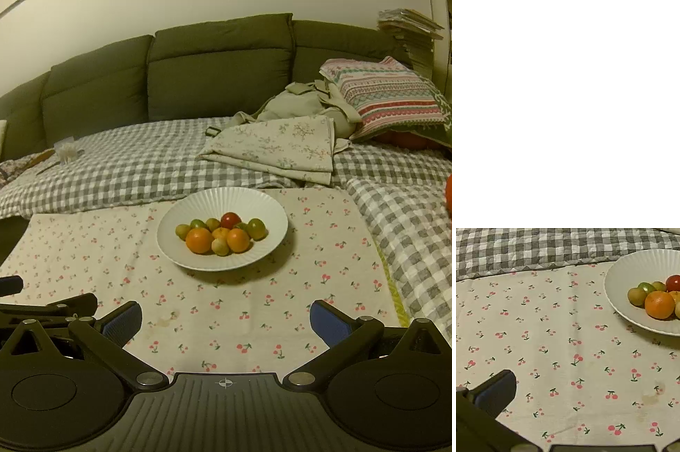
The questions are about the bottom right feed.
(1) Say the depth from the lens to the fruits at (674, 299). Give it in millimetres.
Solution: 353 millimetres
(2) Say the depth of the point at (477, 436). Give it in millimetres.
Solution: 72 millimetres
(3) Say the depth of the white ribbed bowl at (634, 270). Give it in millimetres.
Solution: 420 millimetres
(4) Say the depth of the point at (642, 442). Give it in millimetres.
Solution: 254 millimetres
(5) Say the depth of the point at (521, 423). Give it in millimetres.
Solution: 288 millimetres
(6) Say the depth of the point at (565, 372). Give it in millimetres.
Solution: 330 millimetres
